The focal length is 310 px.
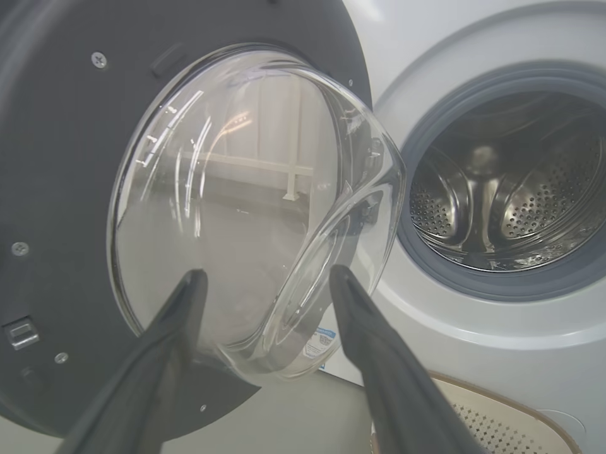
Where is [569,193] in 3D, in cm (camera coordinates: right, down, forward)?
(59.3, -7.4, 72.2)

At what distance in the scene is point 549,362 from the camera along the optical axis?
0.496 metres

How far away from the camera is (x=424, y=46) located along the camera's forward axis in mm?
423

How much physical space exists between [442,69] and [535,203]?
49.9 centimetres

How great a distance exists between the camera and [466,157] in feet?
2.532

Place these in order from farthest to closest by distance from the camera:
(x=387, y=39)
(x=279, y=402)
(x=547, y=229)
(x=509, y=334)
(x=547, y=229) > (x=279, y=402) > (x=509, y=334) > (x=387, y=39)

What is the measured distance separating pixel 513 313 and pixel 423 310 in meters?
0.135

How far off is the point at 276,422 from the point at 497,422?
39.6 cm

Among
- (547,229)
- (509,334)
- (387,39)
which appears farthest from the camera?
(547,229)

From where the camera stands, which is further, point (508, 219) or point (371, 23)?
point (508, 219)

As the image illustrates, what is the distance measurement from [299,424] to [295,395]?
0.066 meters

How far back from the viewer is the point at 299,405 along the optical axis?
624 millimetres

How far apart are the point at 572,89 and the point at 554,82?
0.070 ft

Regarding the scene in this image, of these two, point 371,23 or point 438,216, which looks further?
point 438,216

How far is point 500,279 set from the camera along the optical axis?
515mm

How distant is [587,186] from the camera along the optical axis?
0.706 m

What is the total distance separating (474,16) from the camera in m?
0.395

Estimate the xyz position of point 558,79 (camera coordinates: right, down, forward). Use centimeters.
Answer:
(31.2, -18.1, 39.8)

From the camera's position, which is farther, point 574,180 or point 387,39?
point 574,180

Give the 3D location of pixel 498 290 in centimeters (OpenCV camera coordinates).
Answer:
(31.1, 10.2, 51.0)

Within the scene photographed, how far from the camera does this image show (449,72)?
436 mm

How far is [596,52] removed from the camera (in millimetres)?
378

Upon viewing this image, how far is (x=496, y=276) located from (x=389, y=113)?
313 millimetres
